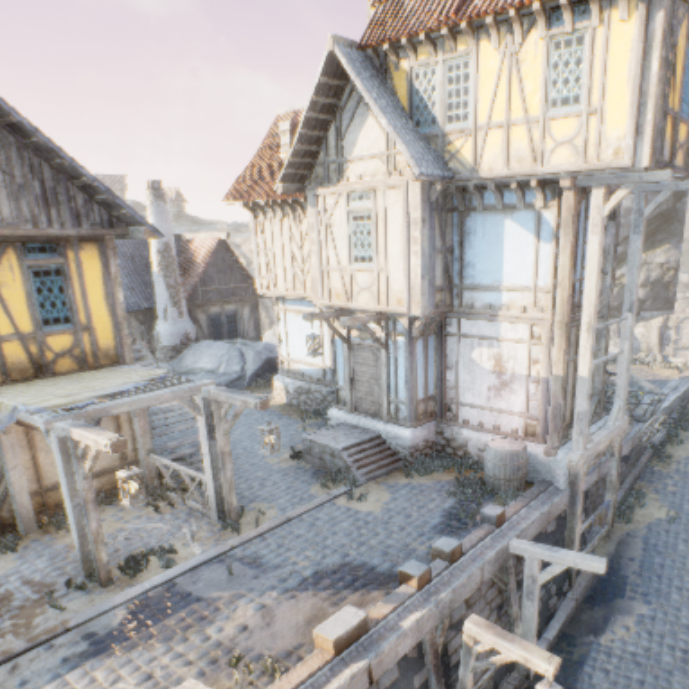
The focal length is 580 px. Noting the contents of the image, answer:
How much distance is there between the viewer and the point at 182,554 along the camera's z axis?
11103 millimetres

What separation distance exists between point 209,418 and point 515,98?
9.01 meters

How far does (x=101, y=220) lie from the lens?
1339cm

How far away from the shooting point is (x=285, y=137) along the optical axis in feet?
64.1

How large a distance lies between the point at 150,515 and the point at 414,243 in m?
8.56

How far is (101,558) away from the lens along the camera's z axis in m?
10.1

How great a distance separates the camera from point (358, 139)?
14909 millimetres

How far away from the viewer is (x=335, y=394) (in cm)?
1699

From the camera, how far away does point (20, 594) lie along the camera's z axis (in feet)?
33.4

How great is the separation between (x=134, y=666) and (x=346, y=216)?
11024 mm

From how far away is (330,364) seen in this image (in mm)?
19507

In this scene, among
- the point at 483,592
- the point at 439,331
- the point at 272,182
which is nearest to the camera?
the point at 483,592

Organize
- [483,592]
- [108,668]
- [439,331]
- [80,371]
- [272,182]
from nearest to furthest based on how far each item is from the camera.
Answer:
1. [108,668]
2. [483,592]
3. [80,371]
4. [439,331]
5. [272,182]

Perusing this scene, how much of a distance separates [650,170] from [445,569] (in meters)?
8.48

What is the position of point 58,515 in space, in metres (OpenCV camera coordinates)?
(-6.13, 3.80, 12.92)

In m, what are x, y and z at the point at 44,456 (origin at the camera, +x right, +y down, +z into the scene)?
(-6.37, 2.50, 13.01)

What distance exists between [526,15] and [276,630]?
39.7 feet

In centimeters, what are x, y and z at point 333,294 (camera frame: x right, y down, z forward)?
(-20, -127, 1614)

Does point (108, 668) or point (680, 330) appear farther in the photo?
point (680, 330)

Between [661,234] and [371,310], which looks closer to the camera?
[371,310]

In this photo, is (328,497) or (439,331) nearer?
(328,497)

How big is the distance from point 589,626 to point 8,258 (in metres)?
14.7

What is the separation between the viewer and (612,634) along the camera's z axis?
39.0ft
